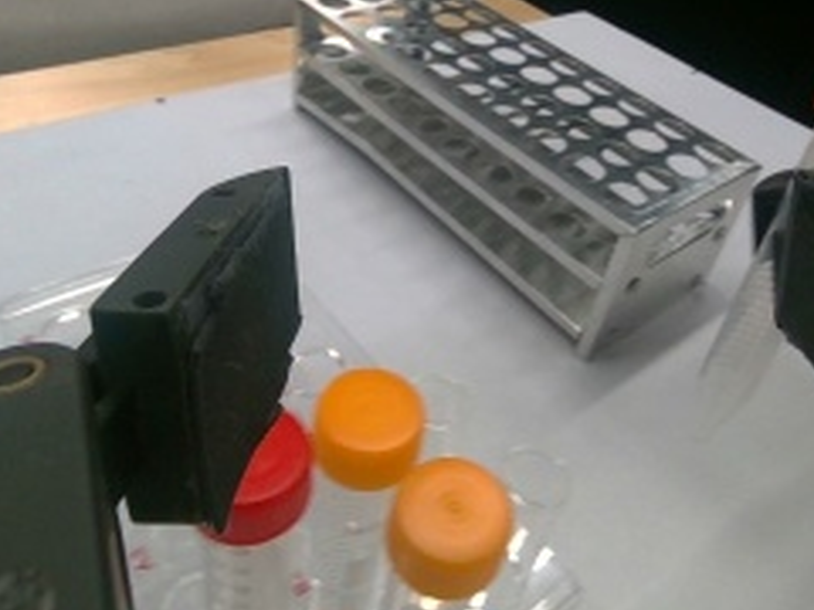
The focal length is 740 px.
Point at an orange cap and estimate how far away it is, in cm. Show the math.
Position in the image: (452, 513)
Opposite edges: (388, 528), (510, 528)
Size in the image = 510 - 388 = 122 px
True size ≈ 2.0 cm
Distance from the camera = focal length · true size / size in the image = 740 · 2.0 / 122 = 12.1 cm
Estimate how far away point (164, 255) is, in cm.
7.8
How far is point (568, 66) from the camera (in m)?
0.397
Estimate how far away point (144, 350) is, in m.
0.068
